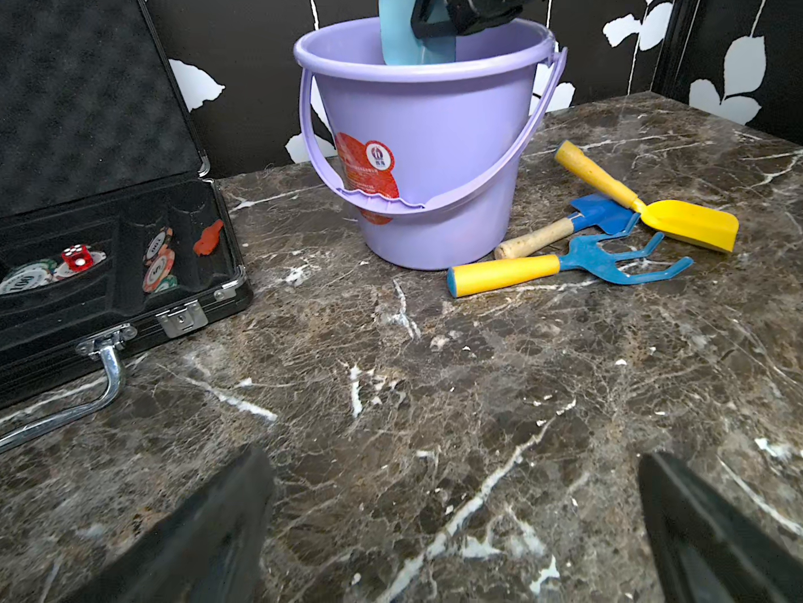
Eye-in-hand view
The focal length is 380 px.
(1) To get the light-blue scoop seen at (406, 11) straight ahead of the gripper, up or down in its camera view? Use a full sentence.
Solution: To aim directly at the light-blue scoop seen at (406, 11), the end effector must shift, in its own camera frame, up.
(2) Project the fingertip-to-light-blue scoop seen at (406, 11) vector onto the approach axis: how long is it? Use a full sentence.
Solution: For the fingertips to be even with the light-blue scoop seen at (406, 11), the arm must advance 28.1 cm.
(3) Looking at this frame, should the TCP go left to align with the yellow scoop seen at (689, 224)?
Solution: Nope
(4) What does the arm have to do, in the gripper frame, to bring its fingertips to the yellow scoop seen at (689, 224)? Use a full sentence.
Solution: Using the gripper's own axes, the move from the fingertips to the yellow scoop seen at (689, 224) is 24.4 cm to the right, 6.5 cm down and 29.9 cm forward.
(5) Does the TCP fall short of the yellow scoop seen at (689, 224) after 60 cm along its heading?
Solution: Nope
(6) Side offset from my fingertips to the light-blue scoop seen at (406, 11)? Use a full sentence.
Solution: Centering the tool tip on the light-blue scoop seen at (406, 11) calls for a sideways translation of 3.5 cm to the left.
